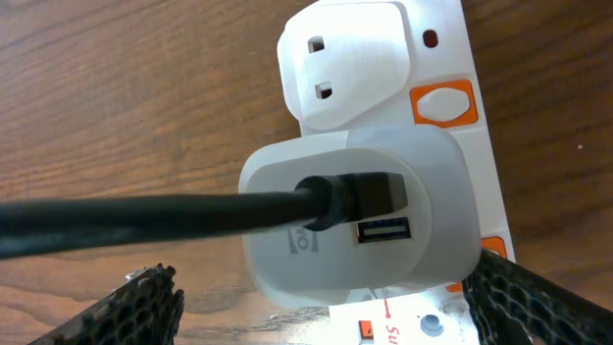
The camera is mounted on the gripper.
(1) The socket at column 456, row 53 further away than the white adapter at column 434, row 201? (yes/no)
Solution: yes
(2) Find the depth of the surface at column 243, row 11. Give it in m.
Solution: 0.163m
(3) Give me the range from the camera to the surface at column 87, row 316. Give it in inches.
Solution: 2.6in
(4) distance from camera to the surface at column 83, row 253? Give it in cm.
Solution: 20.4cm
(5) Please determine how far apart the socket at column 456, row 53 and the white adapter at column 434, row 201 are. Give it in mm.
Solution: 60mm
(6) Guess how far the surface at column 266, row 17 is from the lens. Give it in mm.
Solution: 159mm
